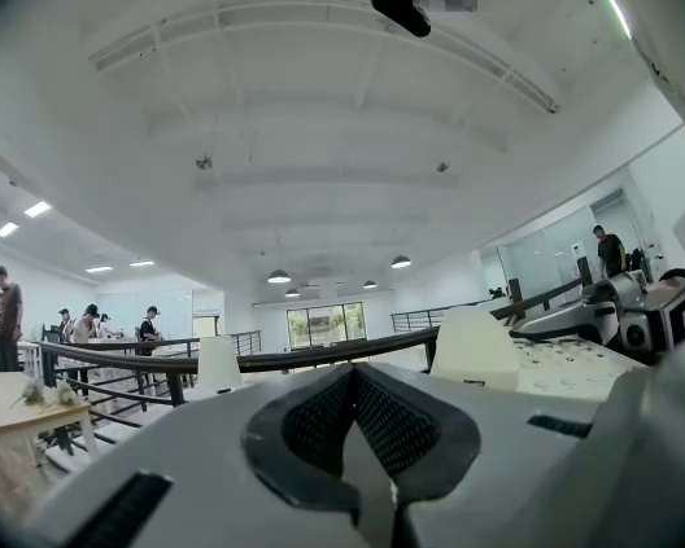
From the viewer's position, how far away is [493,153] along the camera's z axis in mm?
2842

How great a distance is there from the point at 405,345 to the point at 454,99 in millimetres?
3199

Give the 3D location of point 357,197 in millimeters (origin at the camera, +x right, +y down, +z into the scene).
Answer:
(322, -1681, 4099)

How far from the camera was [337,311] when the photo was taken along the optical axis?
328.90 inches

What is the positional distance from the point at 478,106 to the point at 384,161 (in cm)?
178.1

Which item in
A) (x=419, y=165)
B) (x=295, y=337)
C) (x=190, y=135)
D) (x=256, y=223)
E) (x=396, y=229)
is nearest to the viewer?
(x=190, y=135)

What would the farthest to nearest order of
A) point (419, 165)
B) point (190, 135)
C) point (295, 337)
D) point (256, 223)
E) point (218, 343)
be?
point (295, 337) > point (256, 223) > point (419, 165) > point (190, 135) > point (218, 343)

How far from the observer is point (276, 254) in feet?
19.24

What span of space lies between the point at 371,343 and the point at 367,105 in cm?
283.9

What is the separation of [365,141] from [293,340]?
7.67m

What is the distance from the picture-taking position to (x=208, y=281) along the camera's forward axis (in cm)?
440.0

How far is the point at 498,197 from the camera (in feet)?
10.46

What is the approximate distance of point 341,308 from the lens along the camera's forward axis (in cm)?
840.0

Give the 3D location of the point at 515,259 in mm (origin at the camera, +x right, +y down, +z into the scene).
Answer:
(5046, -395, 4560)

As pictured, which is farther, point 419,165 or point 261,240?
point 261,240

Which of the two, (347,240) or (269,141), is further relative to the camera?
(347,240)

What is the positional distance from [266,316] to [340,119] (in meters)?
7.66

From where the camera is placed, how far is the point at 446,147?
2.83m

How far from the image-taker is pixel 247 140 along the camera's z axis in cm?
240.1

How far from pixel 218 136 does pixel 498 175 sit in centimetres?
513.7

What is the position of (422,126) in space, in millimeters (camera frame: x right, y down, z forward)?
(1205, -2261, 2417)

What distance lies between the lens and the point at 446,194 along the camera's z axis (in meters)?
4.20

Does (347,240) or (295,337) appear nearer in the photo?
(347,240)
